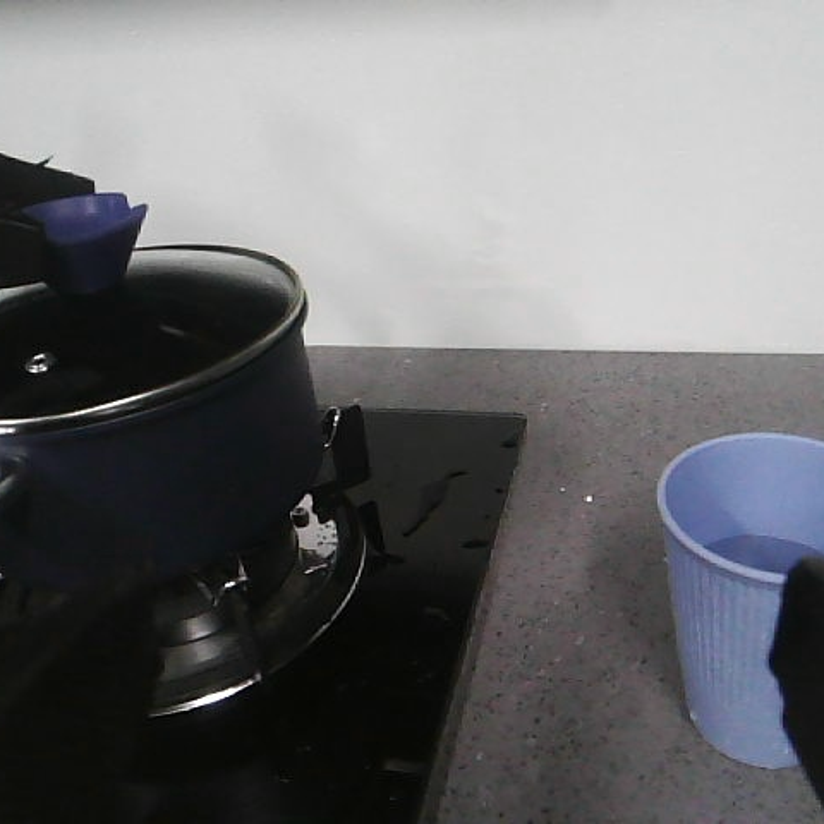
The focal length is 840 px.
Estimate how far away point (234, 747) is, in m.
0.344
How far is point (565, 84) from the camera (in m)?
0.543
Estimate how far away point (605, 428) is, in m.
0.533
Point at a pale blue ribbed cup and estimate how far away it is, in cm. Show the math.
Pixel: (752, 502)
Edges: (687, 697), (823, 441)
Size in pixels = √((823 - 687)² + (697 - 441)²) = 290 px
Physical size ≈ 11.1 cm
Distance = focal length · physical size / size in pixels = 840 · 11.1 / 290 = 32.2 cm
